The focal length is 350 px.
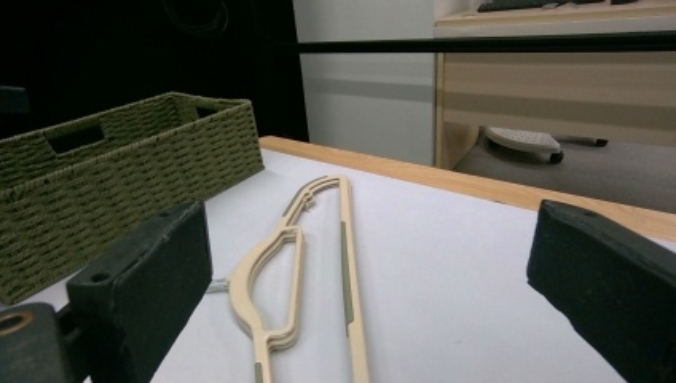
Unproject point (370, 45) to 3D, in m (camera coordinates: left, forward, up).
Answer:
(-0.119, 1.239, 0.522)

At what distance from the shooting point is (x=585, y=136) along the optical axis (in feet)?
4.14

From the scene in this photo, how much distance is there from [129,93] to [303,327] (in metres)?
1.15

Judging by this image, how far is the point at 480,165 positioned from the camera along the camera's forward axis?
1.83 metres

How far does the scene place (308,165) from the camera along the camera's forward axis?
0.61 m

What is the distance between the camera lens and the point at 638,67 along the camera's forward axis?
1091 mm

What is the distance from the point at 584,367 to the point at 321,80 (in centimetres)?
172.1

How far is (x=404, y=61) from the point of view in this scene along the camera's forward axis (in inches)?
59.45

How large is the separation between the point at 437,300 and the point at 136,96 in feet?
4.01

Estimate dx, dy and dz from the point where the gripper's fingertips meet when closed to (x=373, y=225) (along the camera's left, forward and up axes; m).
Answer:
(-0.036, 0.316, -0.036)

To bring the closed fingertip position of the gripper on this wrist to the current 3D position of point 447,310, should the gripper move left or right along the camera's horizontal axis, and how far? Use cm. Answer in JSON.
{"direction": "right", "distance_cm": 8.8}

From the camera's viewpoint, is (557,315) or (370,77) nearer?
(557,315)

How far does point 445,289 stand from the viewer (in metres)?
0.33

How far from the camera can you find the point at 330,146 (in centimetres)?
195.9

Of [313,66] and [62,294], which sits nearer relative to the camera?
[62,294]

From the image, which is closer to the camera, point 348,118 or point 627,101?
point 627,101

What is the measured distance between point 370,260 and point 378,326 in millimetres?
85

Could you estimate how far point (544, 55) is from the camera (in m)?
1.22

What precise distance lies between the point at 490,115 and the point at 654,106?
1.661 ft

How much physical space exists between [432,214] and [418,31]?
47.14 inches

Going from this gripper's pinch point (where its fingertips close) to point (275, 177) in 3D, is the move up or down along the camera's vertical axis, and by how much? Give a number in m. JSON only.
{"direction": "up", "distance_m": 0.029}

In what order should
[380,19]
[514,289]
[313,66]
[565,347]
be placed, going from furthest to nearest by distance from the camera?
[313,66], [380,19], [514,289], [565,347]

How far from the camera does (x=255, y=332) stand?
302 millimetres

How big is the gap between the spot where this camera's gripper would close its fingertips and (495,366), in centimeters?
21.9

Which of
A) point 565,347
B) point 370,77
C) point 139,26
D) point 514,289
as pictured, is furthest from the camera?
point 370,77

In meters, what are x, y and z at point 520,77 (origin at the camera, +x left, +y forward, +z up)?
(-0.693, 1.303, 0.430)

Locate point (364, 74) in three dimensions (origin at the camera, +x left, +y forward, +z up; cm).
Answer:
(-12.8, 164.8, 55.6)
